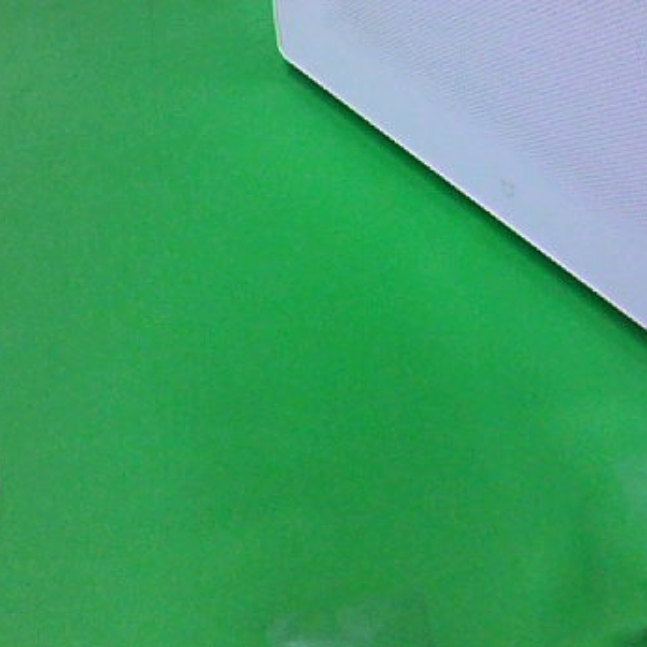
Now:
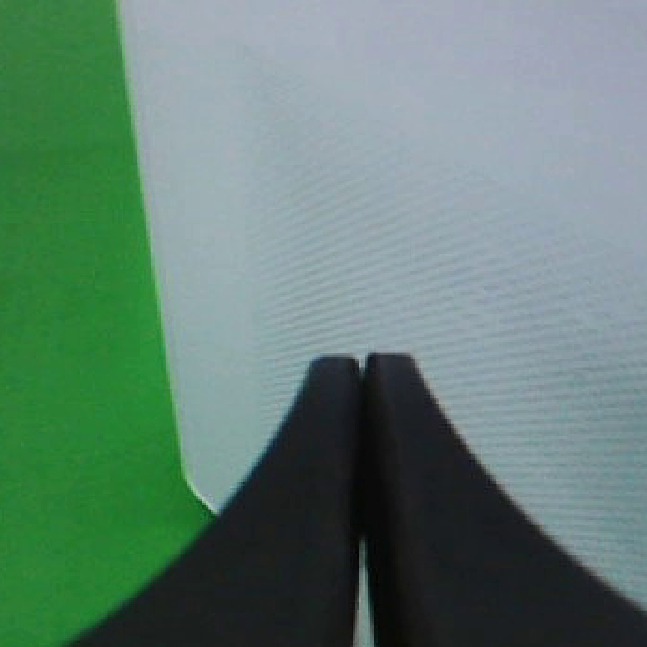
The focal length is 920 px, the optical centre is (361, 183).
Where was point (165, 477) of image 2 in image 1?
[266, 60]
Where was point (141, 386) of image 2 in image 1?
[247, 15]
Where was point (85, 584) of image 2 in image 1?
[223, 106]
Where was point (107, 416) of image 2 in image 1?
[227, 30]
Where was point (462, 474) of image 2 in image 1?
on the gripper
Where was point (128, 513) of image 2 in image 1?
[245, 76]
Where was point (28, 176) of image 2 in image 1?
out of view
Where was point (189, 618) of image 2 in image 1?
on the gripper
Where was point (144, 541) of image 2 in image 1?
[256, 88]
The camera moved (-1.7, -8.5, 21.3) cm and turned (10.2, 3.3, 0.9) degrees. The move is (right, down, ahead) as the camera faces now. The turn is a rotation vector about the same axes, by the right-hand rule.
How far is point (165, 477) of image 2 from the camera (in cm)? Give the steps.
Match in image 1: (266, 60)
Lens distortion: small
Without the rotation = (266, 60) rotated by (-10.2, -3.3, -0.9) degrees = (212, 226)
Shift in y = 226 − 477 = -251 px
Pixels from centre = 226 − 183 = 43 px
Depth = (focal length × move down − pixels from centre × move ahead) ÷ shift = (920 × (-8.5) − 43 × 21.3) ÷ (-251) = (-7820 − 915.9) ÷ (-251) = -8735.9 ÷ (-251) = 34.8 cm
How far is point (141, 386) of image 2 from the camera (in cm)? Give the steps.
Match in image 1: (247, 15)
Lens distortion: small
Without the rotation = (247, 15) rotated by (-10.2, -3.3, -0.9) degrees = (194, 182)
Shift in y = 182 − 386 = -204 px
Pixels from centre = 182 − 183 = -1 px
Depth = (focal length × move down − pixels from centre × move ahead) ÷ shift = (920 × (-8.5) − (-1) × 21.3) ÷ (-204) = (-7820 − (-21.3)) ÷ (-204) = -7798.7 ÷ (-204) = 38.2 cm
